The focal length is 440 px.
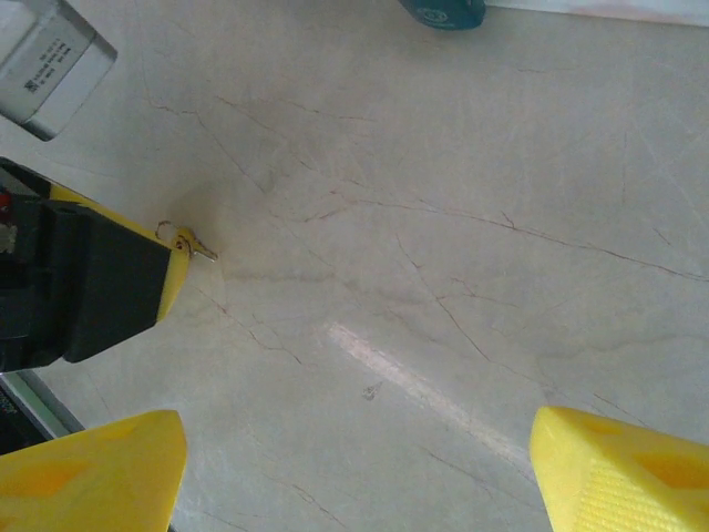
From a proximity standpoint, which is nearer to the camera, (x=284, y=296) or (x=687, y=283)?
(x=687, y=283)

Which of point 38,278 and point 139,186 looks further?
point 139,186

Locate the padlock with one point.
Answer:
(445, 11)

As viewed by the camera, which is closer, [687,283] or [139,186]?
[687,283]

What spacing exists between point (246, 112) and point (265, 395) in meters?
0.14

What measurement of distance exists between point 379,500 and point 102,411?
8.02 inches

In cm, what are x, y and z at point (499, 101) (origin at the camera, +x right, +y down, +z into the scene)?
(5.3, -5.9, 15.4)

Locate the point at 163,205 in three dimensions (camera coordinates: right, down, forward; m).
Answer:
(-0.103, -0.034, 0.241)

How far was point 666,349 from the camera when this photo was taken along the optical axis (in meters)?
0.14

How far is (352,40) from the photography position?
0.582 ft

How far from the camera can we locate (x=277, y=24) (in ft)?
0.63

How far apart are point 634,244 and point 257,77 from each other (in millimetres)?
169

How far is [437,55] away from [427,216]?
0.06 metres

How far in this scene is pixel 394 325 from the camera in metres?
0.18

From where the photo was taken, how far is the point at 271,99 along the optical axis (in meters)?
0.20

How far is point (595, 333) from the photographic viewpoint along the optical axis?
0.15 metres

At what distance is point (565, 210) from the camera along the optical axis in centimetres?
14.8

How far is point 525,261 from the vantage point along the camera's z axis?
0.512 feet
